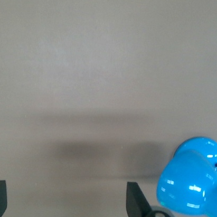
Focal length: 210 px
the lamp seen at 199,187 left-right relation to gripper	right
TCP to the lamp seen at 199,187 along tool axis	13.8 cm
